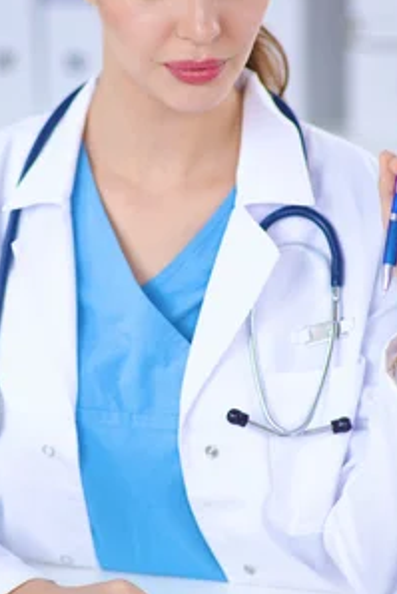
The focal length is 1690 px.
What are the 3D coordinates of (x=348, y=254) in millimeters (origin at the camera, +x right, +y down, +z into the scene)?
(144, -41, 1636)

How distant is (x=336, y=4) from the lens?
3.45m

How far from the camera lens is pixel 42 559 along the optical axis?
5.38ft

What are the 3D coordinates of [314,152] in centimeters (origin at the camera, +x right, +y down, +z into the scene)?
(12, -15, 171)

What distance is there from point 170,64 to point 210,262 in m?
0.22

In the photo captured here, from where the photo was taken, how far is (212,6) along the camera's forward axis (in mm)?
1524

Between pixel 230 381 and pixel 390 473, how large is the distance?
20 centimetres

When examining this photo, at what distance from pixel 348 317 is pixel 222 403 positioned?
0.14 meters

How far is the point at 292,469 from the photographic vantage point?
160 cm

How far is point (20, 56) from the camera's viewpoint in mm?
3376

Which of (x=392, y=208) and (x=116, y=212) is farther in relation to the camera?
(x=116, y=212)

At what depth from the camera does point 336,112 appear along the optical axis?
3.50 meters

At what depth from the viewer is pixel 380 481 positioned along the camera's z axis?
149 centimetres

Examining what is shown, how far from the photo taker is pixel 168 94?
1584 mm

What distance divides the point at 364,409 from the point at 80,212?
362 mm

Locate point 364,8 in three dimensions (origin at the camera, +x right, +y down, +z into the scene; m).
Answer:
(0.31, -0.54, 3.20)

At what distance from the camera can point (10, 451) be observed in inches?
64.6

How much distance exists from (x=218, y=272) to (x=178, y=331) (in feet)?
0.26

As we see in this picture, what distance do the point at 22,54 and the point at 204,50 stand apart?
1.89 m

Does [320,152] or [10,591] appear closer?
[10,591]
